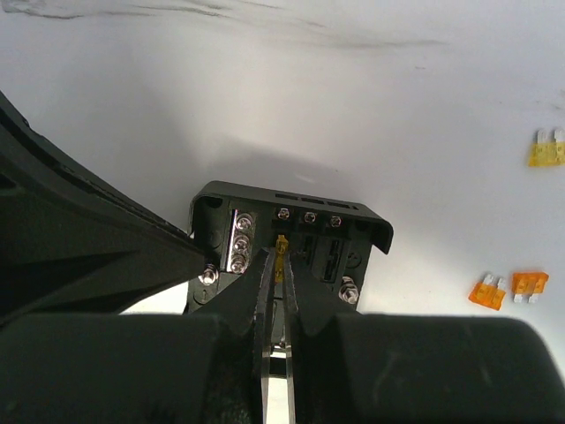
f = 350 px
distance camera the surface at (211, 65)
Tell me briefly.
I'd estimate 16.0 cm.
Find the depth of the surface at (36, 59). Tell me briefly.
About 15.5 cm.
Is the surface at (7, 222) more distant from the camera than 15 cm? Write 1 for yes and 0 for no.
0
is the surface at (298, 219) behind the surface at (374, 386) depth-wise
Write 1 for yes and 0 for no.
1
Is the surface at (309, 156) at less than 8 cm from the camera? Write 1 for yes and 0 for no.
0
Straight-line distance, the surface at (36, 59) to the surface at (298, 219)? Tell me briefly.
13.8 cm
Estimate how far from the lens the surface at (293, 278) is. Tell me briefly.
Its depth is about 10.4 cm.
Based on this photo, what's the distance between the surface at (374, 386) and the surface at (309, 156)? Tell me briefly.
My estimate is 14.7 cm.
